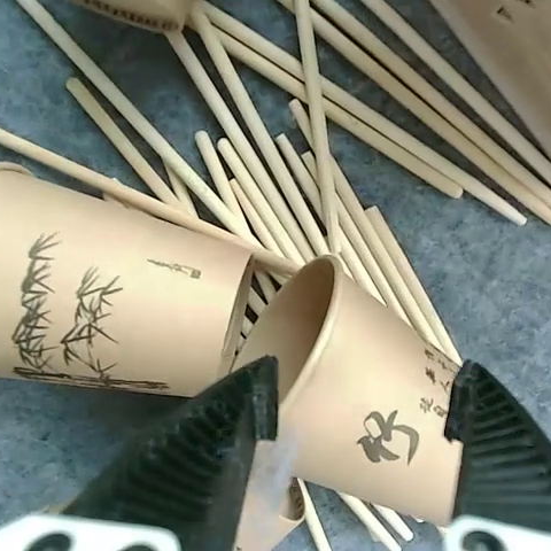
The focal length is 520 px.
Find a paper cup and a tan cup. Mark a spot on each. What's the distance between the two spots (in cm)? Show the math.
Paper cup: at (364, 387), depth ≈ 14.8 cm
Tan cup: at (59, 286), depth ≈ 14.8 cm
Offset across the image ≈ 9.2 cm
Depth offset = 14.8 - 14.8 = 0.0 cm
Total distance = sqrt(offset across the image^2 + depth offset^2) = sqrt(9.2^2 + 0.0^2) = 9.2 cm
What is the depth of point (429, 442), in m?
0.156
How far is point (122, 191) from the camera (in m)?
0.206
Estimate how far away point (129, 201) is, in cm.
20.7
